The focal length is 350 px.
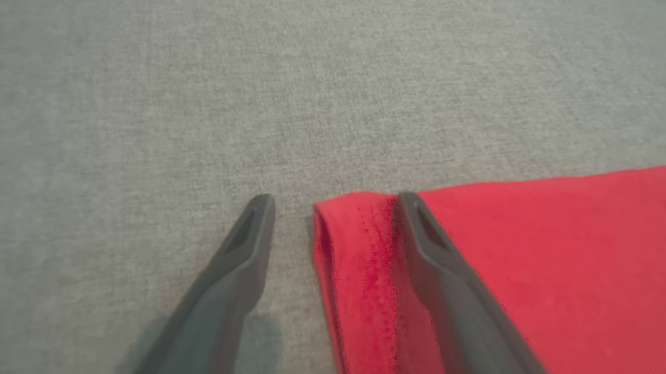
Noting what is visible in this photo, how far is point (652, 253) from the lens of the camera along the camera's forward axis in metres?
0.117

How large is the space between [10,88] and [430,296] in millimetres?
145

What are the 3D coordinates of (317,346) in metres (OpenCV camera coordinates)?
(-0.004, 0.042, 0.097)

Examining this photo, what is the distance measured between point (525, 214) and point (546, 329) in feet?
0.113

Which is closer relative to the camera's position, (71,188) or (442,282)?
(442,282)

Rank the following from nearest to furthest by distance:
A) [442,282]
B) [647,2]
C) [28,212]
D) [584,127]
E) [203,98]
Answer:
[442,282] → [28,212] → [203,98] → [584,127] → [647,2]

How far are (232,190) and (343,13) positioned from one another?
0.099 metres

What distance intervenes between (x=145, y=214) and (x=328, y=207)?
2.08 inches

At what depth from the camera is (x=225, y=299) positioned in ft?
0.251

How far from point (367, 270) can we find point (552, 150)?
96 mm

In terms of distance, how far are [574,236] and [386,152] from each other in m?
0.068

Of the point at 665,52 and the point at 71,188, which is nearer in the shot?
the point at 71,188

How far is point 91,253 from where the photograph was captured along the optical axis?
0.317 feet

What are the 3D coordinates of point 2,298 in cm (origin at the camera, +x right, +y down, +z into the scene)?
(-8.4, 2.8, 8.9)

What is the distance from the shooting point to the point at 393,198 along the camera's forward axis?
0.362ft

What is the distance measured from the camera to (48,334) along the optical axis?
88 millimetres

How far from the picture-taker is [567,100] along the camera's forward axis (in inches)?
6.01

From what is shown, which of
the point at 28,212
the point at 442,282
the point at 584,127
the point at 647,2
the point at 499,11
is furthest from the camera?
the point at 647,2

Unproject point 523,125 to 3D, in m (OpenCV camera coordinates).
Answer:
(0.079, -0.026, 0.141)

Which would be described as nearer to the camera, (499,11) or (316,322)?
(316,322)

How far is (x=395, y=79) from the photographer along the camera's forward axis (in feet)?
0.461

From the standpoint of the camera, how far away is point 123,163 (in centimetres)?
10.8

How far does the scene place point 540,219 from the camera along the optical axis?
0.114m
